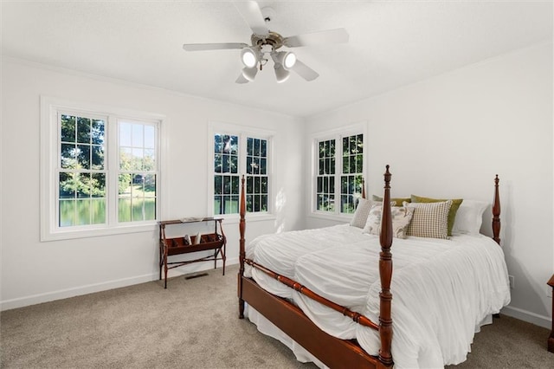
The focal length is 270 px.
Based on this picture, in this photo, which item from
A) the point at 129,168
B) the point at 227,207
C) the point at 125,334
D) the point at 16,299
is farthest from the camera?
the point at 227,207

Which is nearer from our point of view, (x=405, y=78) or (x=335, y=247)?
(x=335, y=247)

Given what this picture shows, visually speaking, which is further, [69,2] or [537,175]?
[537,175]

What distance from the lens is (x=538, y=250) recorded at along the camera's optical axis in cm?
258

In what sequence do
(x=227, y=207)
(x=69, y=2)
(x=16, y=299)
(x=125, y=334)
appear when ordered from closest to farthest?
(x=69, y=2) < (x=125, y=334) < (x=16, y=299) < (x=227, y=207)

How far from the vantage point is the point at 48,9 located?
2.09m

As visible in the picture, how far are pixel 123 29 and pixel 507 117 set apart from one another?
379 cm

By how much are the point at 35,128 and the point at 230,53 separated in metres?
2.37

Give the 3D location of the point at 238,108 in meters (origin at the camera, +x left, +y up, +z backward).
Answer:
(0.65, 1.27, -4.51)

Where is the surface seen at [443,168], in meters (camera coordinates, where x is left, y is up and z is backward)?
(-2.02, 0.19, -3.27)

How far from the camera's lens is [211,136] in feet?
14.0

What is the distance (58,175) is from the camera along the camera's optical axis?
10.7 feet

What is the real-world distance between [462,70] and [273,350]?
3.51 m

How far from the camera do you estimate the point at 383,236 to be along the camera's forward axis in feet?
4.58

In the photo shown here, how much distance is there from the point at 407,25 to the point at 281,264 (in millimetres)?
2243

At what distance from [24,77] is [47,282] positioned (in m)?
2.31

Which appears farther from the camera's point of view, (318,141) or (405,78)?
(318,141)

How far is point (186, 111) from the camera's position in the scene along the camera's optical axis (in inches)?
158

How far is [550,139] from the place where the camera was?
2.51m

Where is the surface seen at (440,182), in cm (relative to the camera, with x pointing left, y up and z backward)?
(-200, 3, -330)

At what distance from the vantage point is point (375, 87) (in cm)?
365

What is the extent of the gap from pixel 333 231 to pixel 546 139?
86.3 inches

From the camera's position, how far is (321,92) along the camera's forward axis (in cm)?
388
